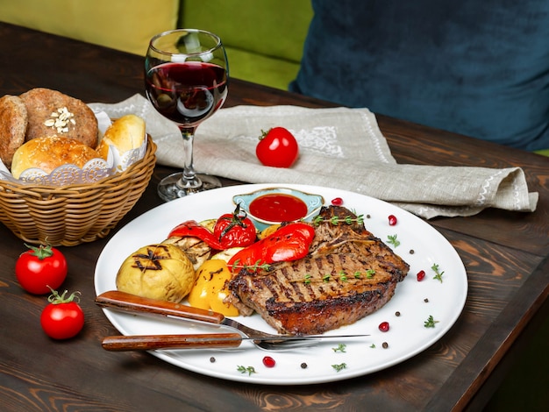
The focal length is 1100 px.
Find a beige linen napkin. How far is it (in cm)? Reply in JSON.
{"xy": [332, 158], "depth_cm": 117.0}
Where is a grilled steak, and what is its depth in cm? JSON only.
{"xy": [324, 280], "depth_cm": 89.2}
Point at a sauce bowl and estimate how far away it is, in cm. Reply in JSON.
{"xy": [278, 206], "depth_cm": 102.8}
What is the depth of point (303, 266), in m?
0.911
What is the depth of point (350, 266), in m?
0.910
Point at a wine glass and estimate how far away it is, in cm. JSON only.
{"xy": [187, 95], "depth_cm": 100.5}
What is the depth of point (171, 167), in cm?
113.9
